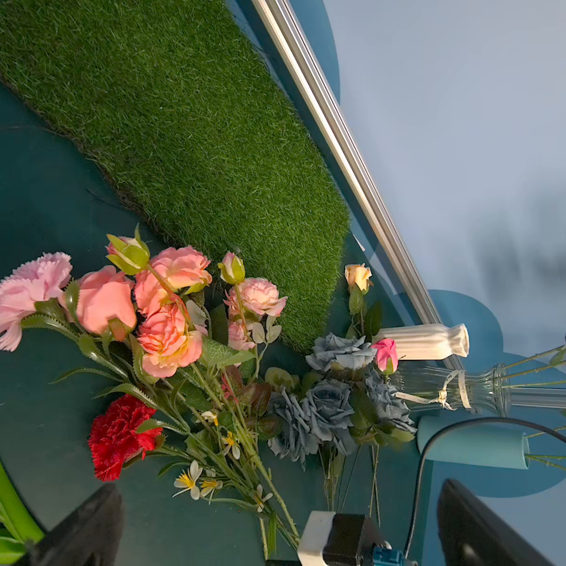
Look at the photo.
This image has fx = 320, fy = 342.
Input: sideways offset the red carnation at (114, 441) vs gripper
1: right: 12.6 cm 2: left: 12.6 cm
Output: 2
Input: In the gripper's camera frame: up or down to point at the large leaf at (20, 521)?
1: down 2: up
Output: 1
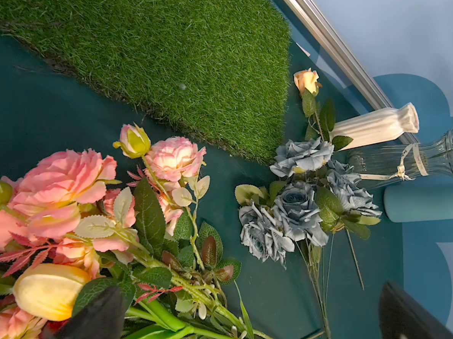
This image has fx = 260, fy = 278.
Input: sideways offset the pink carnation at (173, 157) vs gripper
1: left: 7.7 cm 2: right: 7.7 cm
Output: 1
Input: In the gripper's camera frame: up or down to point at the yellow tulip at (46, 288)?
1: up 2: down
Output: 2
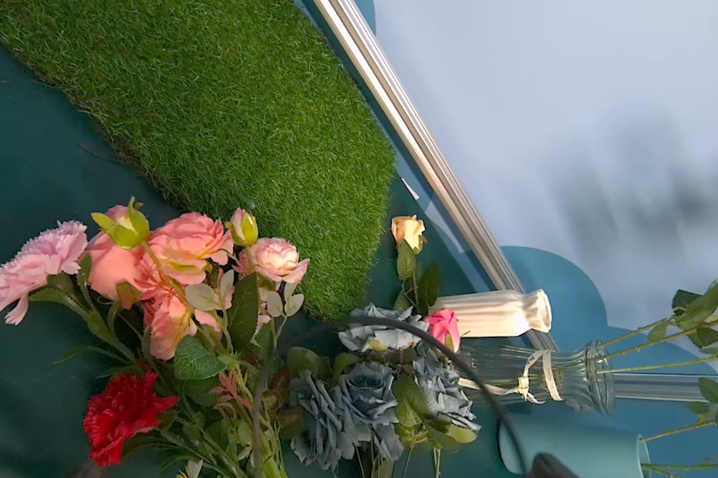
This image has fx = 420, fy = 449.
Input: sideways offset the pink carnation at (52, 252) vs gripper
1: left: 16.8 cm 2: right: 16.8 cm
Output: 1
